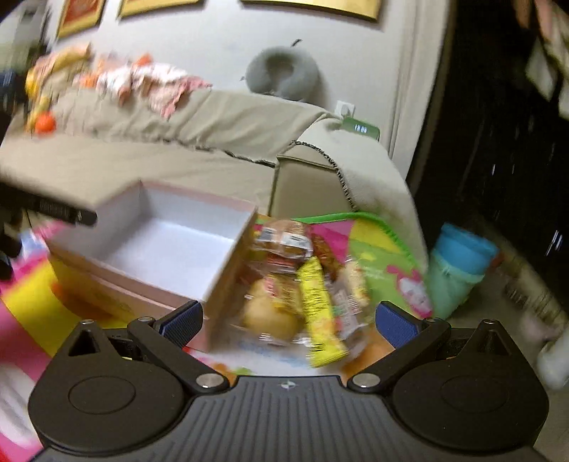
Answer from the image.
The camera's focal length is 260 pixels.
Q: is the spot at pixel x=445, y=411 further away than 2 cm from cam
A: yes
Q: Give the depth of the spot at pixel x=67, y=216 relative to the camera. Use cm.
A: 18.8
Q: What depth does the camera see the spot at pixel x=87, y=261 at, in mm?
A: 184
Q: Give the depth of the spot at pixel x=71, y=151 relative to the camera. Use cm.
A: 79.6
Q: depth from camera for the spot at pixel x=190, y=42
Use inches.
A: 41.3
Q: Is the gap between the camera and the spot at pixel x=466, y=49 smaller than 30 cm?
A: no
